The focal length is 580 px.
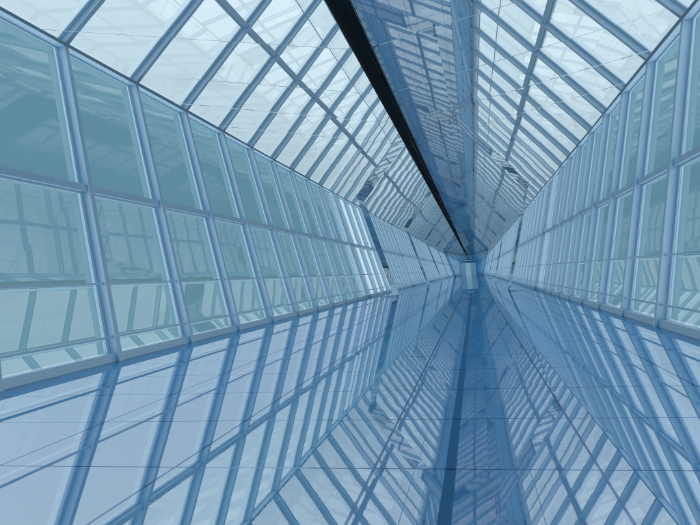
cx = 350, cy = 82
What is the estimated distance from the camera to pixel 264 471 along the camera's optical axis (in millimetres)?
2759

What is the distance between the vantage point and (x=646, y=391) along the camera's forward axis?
404cm

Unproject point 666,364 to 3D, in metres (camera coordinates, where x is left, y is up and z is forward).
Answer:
(-2.75, -2.46, 5.03)

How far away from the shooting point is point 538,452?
282cm

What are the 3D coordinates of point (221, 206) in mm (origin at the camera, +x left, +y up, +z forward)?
(7472, -7188, 33560)

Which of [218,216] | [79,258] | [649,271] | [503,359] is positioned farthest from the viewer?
[79,258]

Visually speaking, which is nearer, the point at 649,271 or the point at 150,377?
the point at 150,377

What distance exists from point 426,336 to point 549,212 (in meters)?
17.0

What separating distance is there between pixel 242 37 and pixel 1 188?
1792 inches

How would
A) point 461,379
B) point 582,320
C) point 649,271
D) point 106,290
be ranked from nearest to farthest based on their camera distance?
point 461,379, point 106,290, point 582,320, point 649,271

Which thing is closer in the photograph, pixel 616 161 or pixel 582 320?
pixel 582 320

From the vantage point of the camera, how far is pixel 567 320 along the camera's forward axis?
31.5 ft

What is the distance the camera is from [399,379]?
5.01 meters

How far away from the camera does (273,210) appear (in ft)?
107

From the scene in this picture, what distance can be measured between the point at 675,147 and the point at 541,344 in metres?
3.77

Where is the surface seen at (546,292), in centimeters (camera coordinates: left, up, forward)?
(-689, -736, 2029)

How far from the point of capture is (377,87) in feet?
30.3

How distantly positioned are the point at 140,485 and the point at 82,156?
635cm

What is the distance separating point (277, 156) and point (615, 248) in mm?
13231

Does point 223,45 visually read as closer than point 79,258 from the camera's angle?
Yes

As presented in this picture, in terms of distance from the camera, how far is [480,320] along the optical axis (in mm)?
10335

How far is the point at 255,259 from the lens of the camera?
13.4 metres

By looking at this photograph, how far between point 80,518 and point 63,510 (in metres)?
0.14
